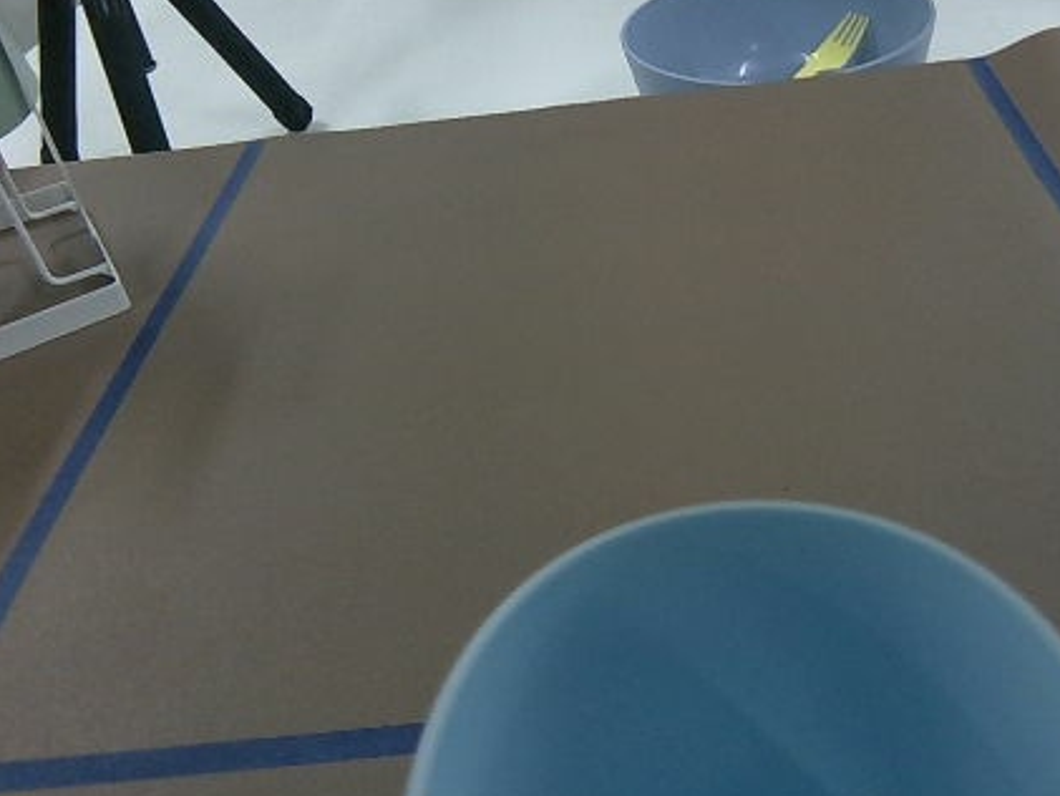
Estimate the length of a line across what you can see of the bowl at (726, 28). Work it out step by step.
True size ≈ 19.6 cm
Edges: (622, 42), (932, 4)
Size in pixels = √((932 − 622)² + (42 − 4)²) = 312 px
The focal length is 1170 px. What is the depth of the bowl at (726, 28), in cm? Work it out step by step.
Depth = focal length × true size ÷ size in pixels = 1170 × 19.6 ÷ 312 = 73.5 cm
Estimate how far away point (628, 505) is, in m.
0.387
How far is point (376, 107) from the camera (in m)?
0.919
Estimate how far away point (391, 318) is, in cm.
49.2
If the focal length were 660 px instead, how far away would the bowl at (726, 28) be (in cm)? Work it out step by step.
Depth = focal length × true size ÷ size in pixels = 660 × 19.6 ÷ 312 = 41.5 cm
